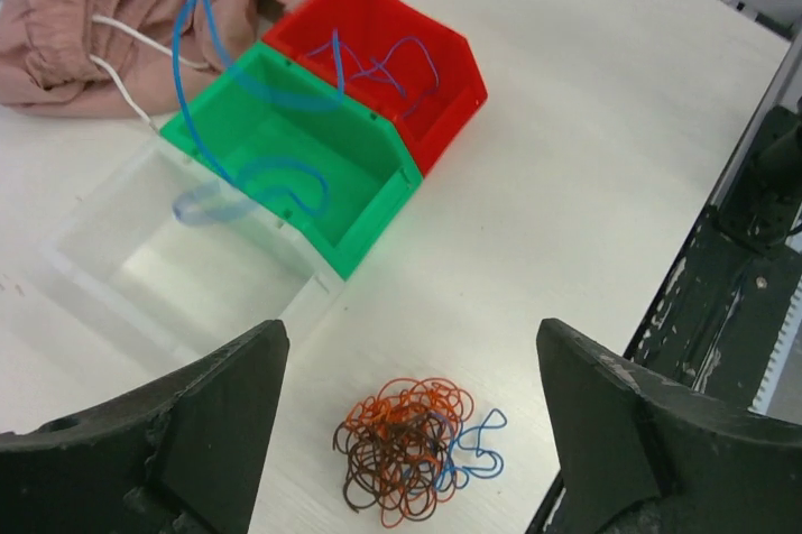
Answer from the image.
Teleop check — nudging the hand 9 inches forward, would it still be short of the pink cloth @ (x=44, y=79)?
yes

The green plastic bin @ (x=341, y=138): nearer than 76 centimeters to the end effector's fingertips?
yes

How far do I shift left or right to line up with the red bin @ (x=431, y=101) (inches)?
0.8 inches right

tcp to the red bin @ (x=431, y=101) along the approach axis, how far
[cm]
about 36.9 centimeters

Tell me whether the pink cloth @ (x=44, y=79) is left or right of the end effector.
left

